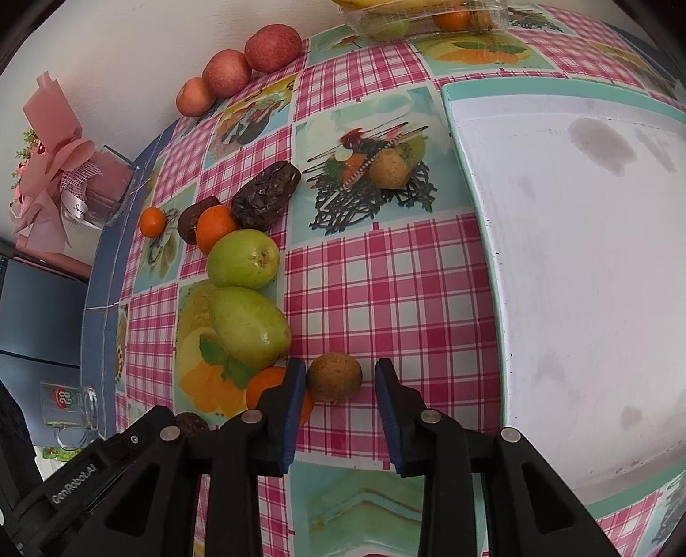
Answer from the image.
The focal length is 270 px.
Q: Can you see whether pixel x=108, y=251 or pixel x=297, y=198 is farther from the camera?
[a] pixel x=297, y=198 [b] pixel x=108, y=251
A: [b] pixel x=108, y=251
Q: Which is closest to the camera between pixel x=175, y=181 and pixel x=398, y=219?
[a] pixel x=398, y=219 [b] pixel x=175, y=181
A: [a] pixel x=398, y=219
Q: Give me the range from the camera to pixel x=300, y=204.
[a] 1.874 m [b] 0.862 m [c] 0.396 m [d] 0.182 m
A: [d] 0.182 m
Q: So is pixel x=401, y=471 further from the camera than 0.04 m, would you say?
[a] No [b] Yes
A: [b] Yes
